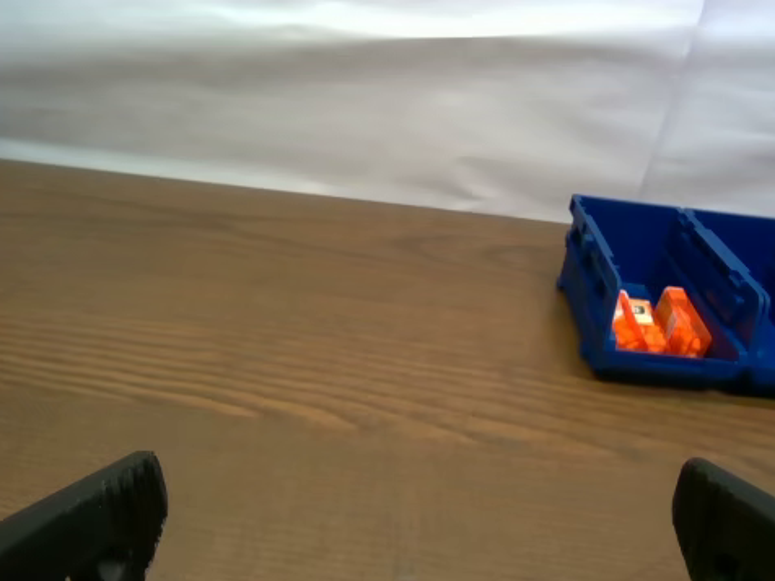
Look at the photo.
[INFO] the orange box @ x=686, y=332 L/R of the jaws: Right.
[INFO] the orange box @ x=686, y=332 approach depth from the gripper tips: 26.2 centimetres.
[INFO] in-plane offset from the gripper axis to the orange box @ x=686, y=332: Right 18.0 centimetres / down 11.7 centimetres.
